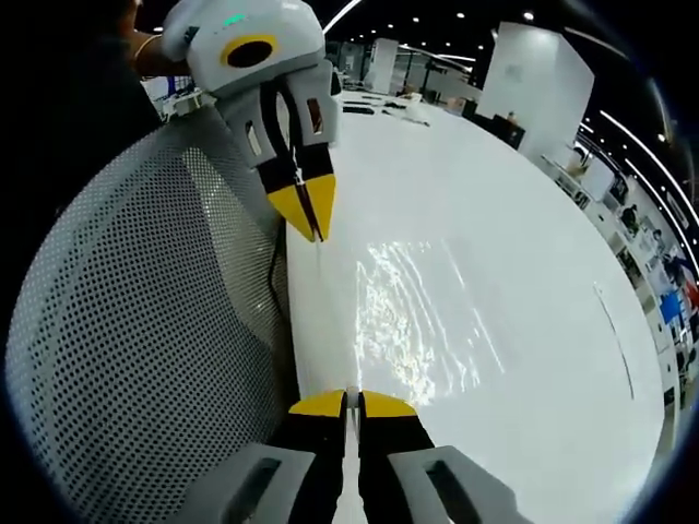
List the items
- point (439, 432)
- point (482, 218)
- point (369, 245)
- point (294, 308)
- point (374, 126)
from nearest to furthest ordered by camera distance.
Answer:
point (439, 432), point (294, 308), point (369, 245), point (482, 218), point (374, 126)

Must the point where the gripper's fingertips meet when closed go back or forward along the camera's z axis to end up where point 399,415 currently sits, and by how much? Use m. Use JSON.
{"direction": "back", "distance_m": 0.045}

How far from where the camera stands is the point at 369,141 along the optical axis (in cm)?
46.4

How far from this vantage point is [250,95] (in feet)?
0.310

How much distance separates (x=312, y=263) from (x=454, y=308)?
0.148 meters

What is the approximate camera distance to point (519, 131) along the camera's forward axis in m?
1.506

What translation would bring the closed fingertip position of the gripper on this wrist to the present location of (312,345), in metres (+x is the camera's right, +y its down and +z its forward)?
(-0.041, -0.003, 0.047)

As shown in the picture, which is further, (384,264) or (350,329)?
(384,264)

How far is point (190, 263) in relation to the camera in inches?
5.07

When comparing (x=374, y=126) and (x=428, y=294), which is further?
(x=374, y=126)

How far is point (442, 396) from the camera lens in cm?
15.9

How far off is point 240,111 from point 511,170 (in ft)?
2.725

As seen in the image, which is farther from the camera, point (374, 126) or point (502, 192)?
point (374, 126)

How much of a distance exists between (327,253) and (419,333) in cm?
12.0

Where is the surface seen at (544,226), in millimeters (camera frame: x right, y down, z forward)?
(441, -120, 375)

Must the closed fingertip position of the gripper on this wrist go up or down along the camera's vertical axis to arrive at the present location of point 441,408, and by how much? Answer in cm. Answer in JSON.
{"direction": "down", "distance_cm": 4.8}

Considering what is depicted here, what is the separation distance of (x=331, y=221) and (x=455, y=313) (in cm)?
17.3

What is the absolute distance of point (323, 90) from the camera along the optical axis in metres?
0.098

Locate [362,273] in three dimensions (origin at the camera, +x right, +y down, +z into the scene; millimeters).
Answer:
(11, -5, 224)

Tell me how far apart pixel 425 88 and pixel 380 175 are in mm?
5960

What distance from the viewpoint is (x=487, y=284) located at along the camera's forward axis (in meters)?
0.239

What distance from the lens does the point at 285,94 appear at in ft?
0.325

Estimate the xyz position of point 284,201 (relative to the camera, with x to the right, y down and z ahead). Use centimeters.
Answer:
(-4.3, -5.0, 13.9)

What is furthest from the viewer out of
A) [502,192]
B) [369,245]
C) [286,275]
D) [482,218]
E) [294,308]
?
[502,192]

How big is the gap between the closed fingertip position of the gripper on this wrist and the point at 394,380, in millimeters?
50

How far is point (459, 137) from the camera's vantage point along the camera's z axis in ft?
2.289

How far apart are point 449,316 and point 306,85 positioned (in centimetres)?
22.0
